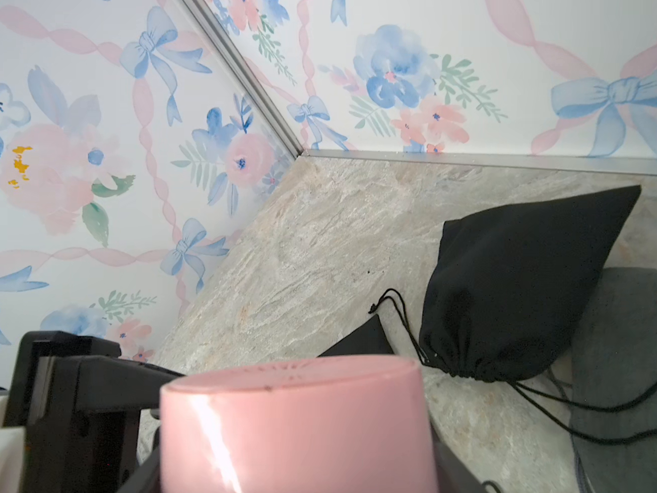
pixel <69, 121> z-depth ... 667 millimeters
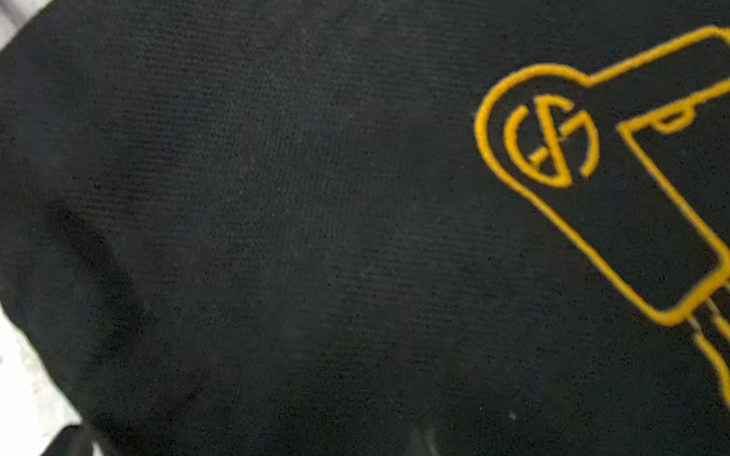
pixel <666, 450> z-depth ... 115 millimeters
